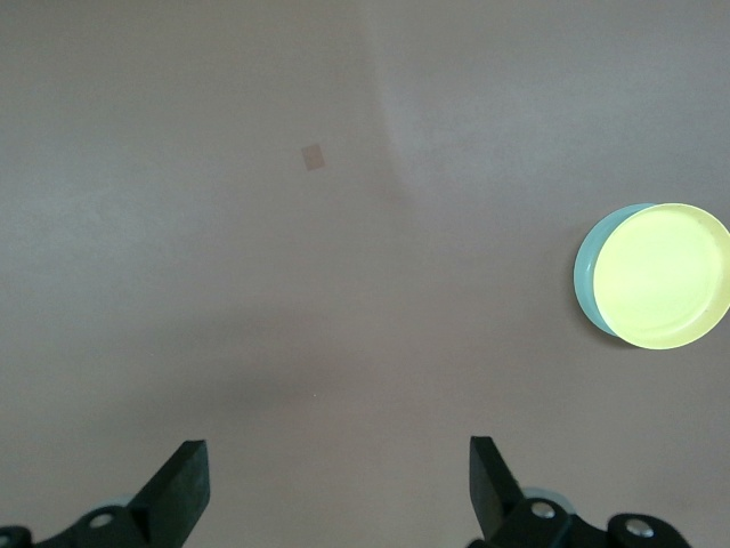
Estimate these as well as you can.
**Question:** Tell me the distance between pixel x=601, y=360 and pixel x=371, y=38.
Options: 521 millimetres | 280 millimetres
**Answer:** 521 millimetres

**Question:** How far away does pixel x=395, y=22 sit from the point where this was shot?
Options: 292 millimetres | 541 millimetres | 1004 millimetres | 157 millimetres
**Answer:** 541 millimetres

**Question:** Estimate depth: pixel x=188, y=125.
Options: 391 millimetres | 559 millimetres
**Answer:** 559 millimetres

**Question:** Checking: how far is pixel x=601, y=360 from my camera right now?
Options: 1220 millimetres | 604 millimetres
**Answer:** 604 millimetres

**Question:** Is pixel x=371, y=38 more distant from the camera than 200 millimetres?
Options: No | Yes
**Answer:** Yes

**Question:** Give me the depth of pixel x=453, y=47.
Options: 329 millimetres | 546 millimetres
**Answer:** 546 millimetres

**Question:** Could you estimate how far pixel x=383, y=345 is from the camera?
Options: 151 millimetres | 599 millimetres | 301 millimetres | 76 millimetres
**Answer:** 599 millimetres

